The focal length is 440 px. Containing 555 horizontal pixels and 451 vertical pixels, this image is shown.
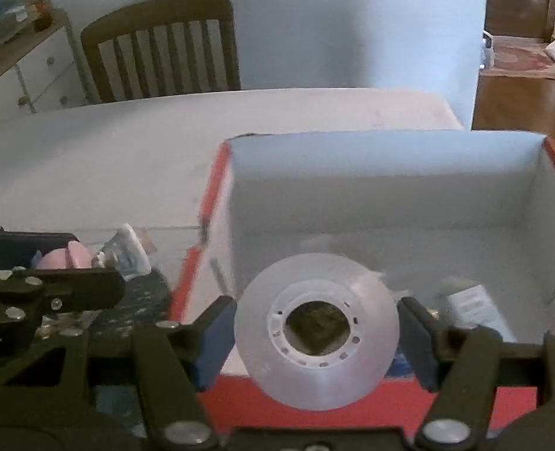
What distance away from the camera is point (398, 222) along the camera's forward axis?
14.88 inches

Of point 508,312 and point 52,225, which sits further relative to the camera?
point 52,225

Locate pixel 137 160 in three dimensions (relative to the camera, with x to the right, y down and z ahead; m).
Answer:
(-0.177, -0.079, 0.526)

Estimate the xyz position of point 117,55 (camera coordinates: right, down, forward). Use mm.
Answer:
(-463, -467, 1116)

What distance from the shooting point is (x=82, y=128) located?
0.612 m

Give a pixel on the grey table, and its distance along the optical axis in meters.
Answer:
(92, 154), 0.552 meters

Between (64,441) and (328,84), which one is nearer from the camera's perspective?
(64,441)

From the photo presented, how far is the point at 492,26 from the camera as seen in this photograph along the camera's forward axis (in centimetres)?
231.6

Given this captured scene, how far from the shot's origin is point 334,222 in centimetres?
38.5

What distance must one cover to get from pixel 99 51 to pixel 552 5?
2.622 meters

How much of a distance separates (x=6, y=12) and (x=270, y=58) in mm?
773

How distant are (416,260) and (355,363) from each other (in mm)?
245

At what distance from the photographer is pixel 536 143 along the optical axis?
0.310 m

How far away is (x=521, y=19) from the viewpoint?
2.261 metres

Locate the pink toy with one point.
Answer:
(63, 258)

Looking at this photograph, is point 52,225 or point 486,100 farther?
point 486,100

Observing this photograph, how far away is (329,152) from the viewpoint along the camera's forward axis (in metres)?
0.344

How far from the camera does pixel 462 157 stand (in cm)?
33.1

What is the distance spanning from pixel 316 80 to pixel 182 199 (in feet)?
2.909
